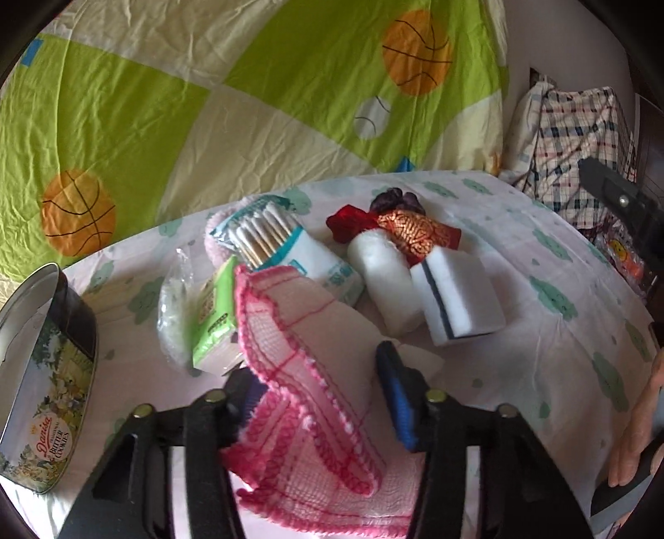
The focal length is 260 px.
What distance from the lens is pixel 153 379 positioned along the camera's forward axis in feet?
0.478

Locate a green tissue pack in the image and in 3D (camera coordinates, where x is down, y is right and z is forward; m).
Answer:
[214, 315], at (0.019, -0.064, 0.138)

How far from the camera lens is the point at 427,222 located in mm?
205

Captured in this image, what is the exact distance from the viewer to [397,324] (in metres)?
0.153

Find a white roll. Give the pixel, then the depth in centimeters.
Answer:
(386, 282), 16.4 centimeters

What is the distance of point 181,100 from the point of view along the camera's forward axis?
0.670 ft

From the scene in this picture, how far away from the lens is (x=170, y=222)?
31.2 cm

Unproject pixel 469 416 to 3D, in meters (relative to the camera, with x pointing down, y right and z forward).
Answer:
(0.046, 0.050, 0.068)

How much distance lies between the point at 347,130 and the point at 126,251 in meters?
0.364

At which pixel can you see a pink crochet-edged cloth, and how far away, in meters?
(299,332), 0.095 meters

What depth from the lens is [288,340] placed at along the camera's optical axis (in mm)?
87

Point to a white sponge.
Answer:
(457, 299)

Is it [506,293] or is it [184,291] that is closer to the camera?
[184,291]

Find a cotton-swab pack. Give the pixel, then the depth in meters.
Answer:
(286,245), 0.166 meters

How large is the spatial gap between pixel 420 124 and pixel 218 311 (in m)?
0.407

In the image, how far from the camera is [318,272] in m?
0.164

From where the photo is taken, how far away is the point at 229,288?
146 millimetres

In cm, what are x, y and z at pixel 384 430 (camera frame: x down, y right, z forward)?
(5.6, 2.2, 8.2)

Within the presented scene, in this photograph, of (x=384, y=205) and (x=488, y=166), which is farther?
(x=488, y=166)

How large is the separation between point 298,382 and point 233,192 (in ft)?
1.084

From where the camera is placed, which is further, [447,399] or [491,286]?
[491,286]

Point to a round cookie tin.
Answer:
(54,373)

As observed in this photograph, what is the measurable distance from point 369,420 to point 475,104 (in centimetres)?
49.6
